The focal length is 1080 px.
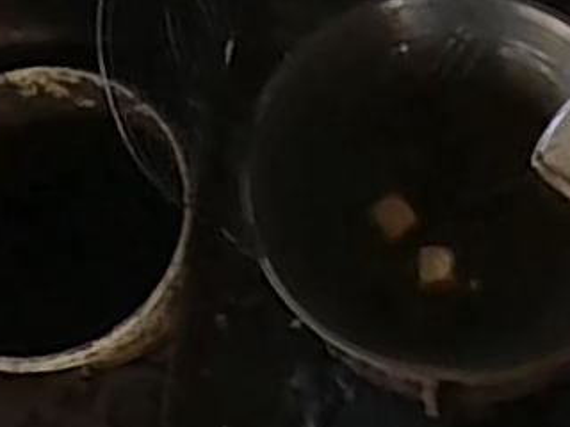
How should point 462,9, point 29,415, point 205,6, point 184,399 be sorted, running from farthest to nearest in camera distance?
1. point 29,415
2. point 205,6
3. point 184,399
4. point 462,9

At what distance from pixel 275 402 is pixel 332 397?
0.225 feet

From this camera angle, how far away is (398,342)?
0.75m

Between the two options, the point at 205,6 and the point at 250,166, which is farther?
the point at 205,6

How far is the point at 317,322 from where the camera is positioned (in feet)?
2.39

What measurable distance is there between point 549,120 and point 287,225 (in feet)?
0.69

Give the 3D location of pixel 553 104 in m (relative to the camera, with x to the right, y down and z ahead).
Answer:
(0.198, -0.081, 0.781)

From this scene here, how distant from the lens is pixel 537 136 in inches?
30.98

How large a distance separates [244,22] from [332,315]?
0.60 m

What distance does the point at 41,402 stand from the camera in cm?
150.0

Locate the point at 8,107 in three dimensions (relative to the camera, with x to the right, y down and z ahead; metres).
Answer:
(-0.300, -0.116, 1.216)

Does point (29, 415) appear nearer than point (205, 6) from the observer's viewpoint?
No

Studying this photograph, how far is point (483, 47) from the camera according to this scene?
745 mm

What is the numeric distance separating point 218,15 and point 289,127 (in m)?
0.52

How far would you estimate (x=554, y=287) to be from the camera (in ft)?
2.46

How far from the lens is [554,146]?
0.77 metres

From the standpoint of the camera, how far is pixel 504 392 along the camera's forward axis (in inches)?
28.87

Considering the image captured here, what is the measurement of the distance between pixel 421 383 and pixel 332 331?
7.1cm

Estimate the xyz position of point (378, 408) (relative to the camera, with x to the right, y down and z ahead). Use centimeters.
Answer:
(7.2, 14.9, 82.8)

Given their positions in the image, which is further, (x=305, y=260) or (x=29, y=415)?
(x=29, y=415)

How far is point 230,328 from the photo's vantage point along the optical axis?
93.1 cm

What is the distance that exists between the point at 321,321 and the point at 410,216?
0.11 meters

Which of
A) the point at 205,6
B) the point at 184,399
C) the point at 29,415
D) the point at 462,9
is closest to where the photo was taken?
the point at 462,9
